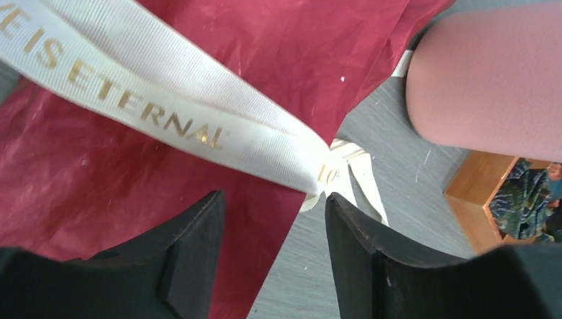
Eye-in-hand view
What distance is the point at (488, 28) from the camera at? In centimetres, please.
That's 23.3 centimetres.
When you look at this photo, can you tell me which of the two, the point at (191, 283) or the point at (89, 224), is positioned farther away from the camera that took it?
The point at (89, 224) is more distant.
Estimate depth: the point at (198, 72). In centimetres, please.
Maybe 12.6 centimetres.
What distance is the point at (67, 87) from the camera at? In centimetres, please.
Looks like 10.6 centimetres.
